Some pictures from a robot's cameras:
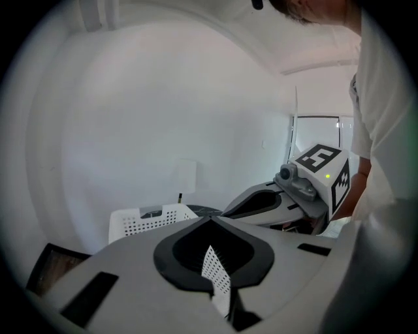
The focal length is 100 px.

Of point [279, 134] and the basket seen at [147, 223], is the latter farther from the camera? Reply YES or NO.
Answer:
NO.
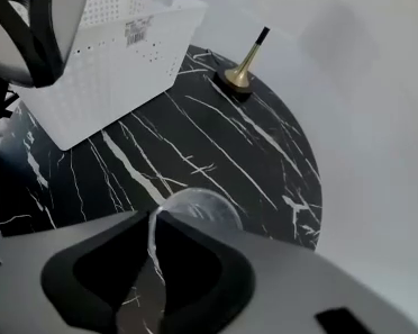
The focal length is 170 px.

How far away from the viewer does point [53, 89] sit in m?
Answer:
The camera is 0.121 meters from point [53, 89].
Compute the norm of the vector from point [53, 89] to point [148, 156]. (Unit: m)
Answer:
Around 0.202 meters, point to point.
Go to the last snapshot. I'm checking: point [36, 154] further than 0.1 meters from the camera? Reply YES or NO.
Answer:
YES.
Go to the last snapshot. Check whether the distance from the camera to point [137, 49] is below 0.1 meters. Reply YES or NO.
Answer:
NO.
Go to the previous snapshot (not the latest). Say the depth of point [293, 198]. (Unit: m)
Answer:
I'd say 0.101 meters.
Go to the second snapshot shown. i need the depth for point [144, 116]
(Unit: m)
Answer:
It's 0.333 meters away.
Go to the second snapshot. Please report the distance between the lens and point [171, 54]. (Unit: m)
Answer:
0.270 meters or so.
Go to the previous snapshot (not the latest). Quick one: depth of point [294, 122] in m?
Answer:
1.400 meters, roughly.
